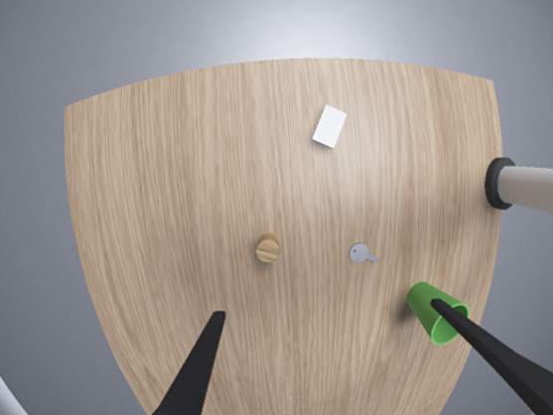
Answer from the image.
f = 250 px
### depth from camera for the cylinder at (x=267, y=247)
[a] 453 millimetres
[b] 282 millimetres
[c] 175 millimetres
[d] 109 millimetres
b

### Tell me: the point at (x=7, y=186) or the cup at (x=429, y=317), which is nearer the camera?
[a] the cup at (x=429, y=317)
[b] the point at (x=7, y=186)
a

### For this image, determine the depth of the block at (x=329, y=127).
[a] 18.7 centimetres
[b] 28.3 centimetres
b

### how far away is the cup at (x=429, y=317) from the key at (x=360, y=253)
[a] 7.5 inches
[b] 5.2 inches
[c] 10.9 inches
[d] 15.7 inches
b

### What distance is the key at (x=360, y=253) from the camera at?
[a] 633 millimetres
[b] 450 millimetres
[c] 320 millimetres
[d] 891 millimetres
c

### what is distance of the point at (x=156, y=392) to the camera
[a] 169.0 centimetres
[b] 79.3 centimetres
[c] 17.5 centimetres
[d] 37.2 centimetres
d

